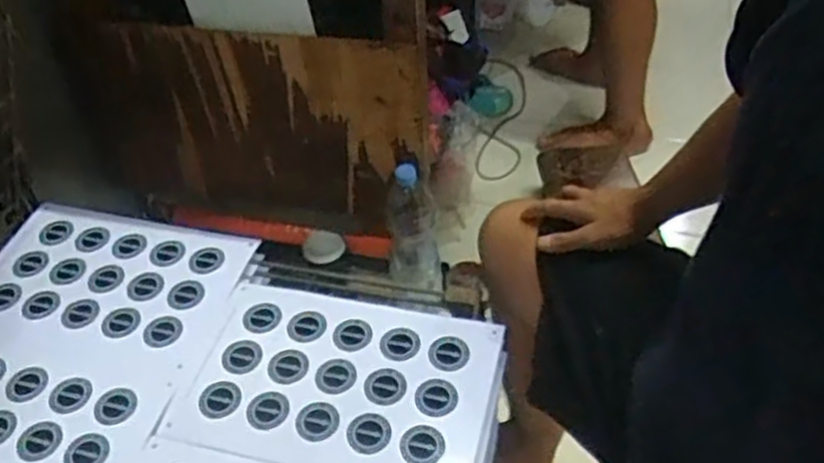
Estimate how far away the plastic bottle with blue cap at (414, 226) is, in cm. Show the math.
Opposite edges: (406, 160), (419, 289)
True size ≈ 21.8 cm
Size in pixels = √((419 − 406)² + (289 − 160)²) = 130 px
Focal length ≈ 750 px
Distance from the camera = focal length × true size / size in pixels = 750 × 21.8 / 130 = 125.8 cm
